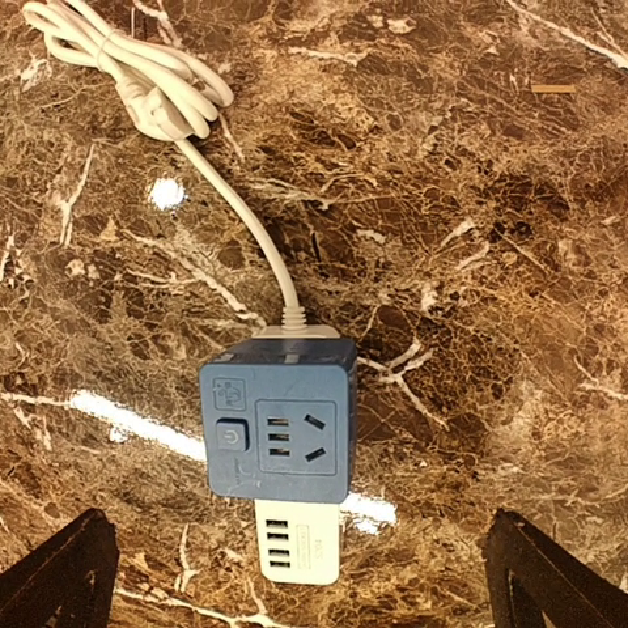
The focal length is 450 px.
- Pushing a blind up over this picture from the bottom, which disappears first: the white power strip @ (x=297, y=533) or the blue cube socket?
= the white power strip
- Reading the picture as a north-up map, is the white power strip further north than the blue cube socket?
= no
